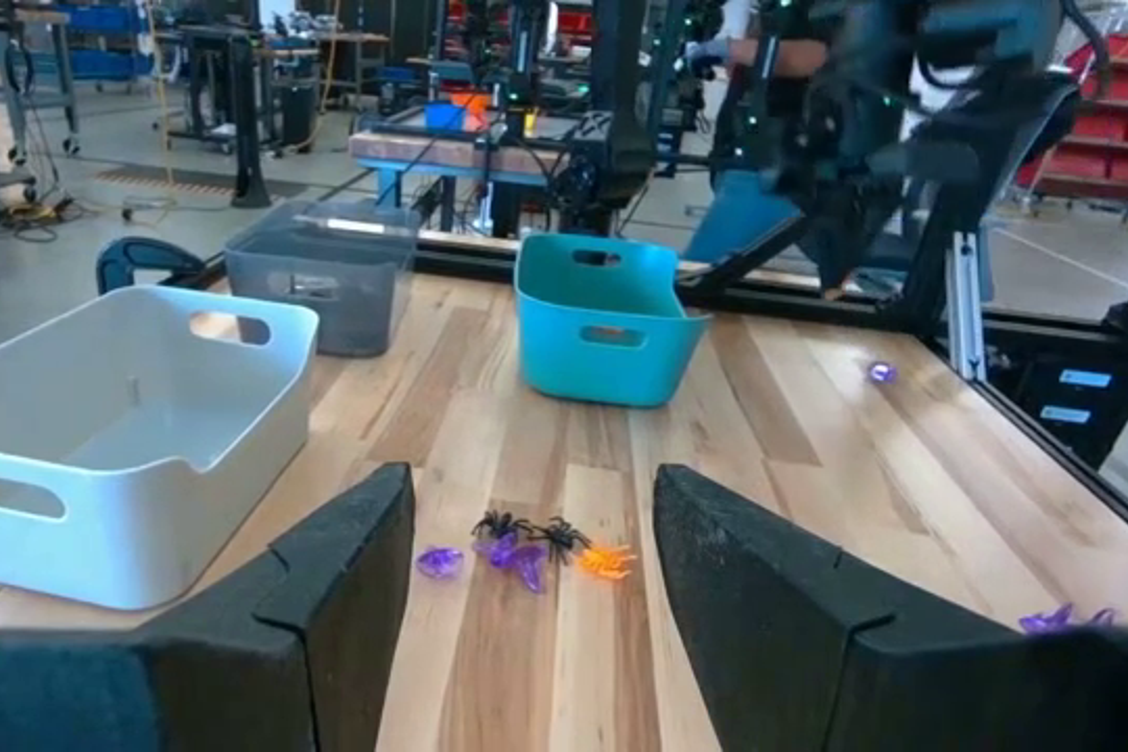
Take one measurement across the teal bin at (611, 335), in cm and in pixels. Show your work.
True size ≈ 12.9 cm
Edge pixels: (519, 310), (702, 332)
Size in the image = √((702 - 519)² + (332 - 310)²) = 184 px
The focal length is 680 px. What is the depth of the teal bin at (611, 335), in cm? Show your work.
Depth = focal length × true size / size in the image = 680 × 12.9 / 184 = 47.7 cm
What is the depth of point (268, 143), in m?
4.878
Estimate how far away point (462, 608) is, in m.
0.321
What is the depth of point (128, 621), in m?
0.301
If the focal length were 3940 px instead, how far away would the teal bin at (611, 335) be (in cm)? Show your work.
Depth = focal length × true size / size in the image = 3940 × 12.9 / 184 = 276.2 cm
